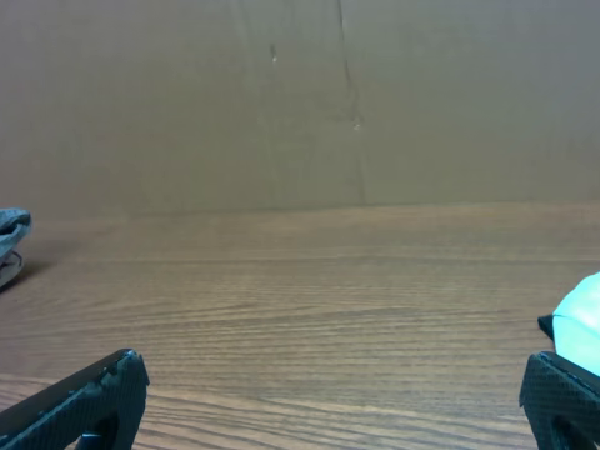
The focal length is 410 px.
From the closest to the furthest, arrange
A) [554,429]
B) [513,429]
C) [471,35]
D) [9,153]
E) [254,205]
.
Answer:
[554,429] < [513,429] < [471,35] < [254,205] < [9,153]

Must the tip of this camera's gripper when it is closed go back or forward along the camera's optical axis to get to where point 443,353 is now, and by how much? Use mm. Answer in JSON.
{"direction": "forward", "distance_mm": 242}

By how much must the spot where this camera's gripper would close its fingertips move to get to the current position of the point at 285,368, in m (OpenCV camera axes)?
(-0.020, 0.091, 0.263)

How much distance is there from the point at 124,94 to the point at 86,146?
133 mm

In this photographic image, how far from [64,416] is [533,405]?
94 mm

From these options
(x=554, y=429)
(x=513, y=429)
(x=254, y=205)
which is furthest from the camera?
(x=254, y=205)

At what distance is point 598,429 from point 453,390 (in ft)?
0.858

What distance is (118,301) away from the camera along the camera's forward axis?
507 millimetres

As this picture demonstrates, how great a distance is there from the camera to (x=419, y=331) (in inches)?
14.41

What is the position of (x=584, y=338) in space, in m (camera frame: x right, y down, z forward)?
(0.217, 0.087, 0.291)

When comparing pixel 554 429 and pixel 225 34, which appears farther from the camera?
pixel 225 34

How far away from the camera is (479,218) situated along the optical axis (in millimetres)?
541

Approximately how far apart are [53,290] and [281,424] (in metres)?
0.411

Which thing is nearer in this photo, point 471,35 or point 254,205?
point 471,35

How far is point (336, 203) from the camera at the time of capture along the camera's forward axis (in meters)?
0.650

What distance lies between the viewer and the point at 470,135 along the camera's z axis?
21.39 inches

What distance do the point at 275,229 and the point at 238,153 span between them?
139 mm

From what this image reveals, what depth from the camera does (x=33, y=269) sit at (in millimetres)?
633

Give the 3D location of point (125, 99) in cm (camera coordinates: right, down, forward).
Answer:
(-27.2, -19.8, 65.8)

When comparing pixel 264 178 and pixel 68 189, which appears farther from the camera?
pixel 68 189

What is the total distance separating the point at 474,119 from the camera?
532 millimetres

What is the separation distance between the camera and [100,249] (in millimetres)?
659

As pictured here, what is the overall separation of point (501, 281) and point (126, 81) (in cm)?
60.0

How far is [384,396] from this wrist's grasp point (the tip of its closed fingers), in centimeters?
24.4

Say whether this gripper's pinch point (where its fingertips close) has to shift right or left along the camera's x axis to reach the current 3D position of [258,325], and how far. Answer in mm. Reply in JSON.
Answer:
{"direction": "left", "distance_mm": 49}

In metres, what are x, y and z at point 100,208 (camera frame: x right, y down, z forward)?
(-0.368, -0.032, 0.784)

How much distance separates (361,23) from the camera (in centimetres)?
51.5
